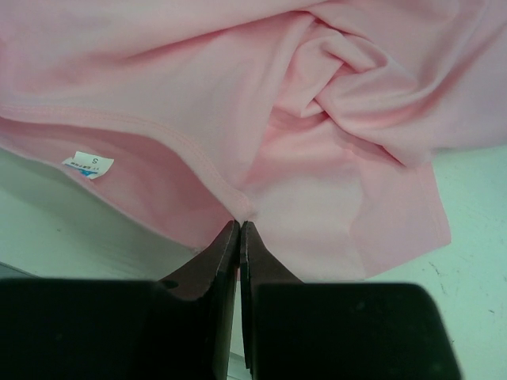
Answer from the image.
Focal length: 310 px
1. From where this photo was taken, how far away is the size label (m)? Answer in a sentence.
Its depth is about 0.228 metres.
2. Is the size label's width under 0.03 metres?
yes
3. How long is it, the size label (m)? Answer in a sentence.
I make the size label about 0.030 metres.
